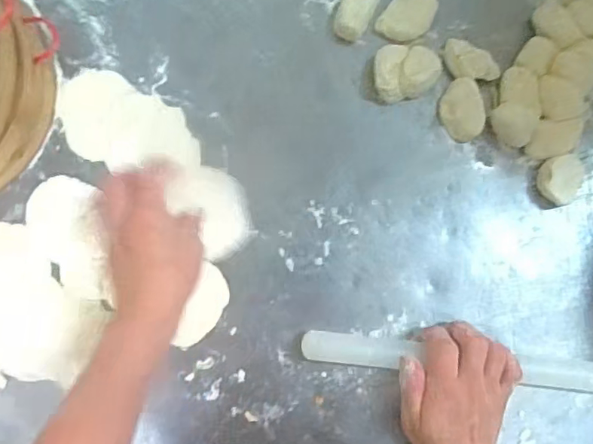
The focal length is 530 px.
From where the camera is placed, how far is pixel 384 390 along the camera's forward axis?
1.563 feet

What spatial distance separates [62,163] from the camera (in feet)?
1.565

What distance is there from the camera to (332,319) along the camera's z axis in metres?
0.478

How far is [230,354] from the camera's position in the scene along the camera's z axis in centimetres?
47.7

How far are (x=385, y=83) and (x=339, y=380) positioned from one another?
268mm

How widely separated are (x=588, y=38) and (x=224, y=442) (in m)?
0.478

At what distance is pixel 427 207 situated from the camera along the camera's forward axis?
0.481 m

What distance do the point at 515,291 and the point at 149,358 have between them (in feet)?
1.067

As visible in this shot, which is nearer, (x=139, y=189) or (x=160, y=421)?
(x=139, y=189)

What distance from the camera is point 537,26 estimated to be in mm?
466

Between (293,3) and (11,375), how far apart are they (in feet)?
1.369

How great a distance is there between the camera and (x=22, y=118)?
42.9cm

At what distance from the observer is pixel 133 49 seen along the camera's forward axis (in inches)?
18.93

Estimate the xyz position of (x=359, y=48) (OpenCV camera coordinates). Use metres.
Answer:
(0.057, -0.158, 0.476)

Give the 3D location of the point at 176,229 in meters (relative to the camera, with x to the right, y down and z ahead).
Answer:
(-0.088, 0.006, 0.390)

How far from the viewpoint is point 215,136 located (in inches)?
18.93

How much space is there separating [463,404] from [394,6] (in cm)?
34.9

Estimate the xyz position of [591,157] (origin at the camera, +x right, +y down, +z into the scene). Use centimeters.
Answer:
(27.4, -6.0, 47.8)

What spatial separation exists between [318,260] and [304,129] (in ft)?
0.393

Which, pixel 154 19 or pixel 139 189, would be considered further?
pixel 154 19
